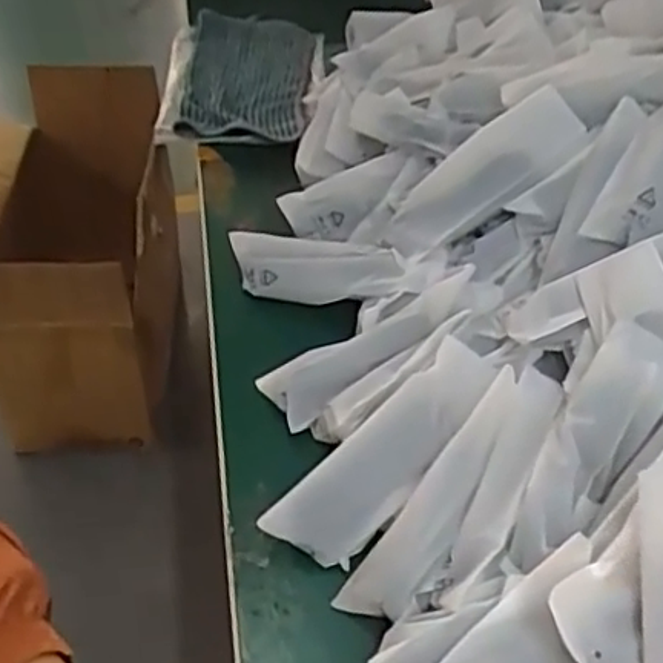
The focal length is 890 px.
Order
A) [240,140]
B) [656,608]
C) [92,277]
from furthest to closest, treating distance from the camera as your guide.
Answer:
[92,277] > [240,140] > [656,608]

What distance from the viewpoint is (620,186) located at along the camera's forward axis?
560 millimetres

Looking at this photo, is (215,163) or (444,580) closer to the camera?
(444,580)

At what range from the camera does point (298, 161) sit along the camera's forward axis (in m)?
0.746

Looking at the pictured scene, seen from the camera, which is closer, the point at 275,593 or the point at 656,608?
the point at 656,608

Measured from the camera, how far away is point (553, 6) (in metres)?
0.816

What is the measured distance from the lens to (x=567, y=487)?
456 millimetres

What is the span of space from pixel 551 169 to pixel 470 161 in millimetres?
55

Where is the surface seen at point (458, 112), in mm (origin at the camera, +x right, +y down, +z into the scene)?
(96, -166, 683)

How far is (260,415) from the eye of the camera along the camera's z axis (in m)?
0.567

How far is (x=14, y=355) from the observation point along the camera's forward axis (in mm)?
1352

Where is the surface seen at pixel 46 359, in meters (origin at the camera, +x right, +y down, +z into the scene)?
(-0.435, 0.044, 1.356)

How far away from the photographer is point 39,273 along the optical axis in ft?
4.173

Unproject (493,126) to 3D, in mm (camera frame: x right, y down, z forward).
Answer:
(110, -139, 612)

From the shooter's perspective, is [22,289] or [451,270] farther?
[22,289]

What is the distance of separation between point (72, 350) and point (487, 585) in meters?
1.037

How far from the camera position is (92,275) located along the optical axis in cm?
127.9

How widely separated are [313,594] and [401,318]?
18.4 centimetres

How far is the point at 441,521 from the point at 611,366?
4.90 inches

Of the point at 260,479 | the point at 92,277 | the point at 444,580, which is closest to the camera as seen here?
the point at 444,580

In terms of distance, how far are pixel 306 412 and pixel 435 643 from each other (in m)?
0.174

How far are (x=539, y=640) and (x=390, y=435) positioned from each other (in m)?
0.140

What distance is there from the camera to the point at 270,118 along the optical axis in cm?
85.2
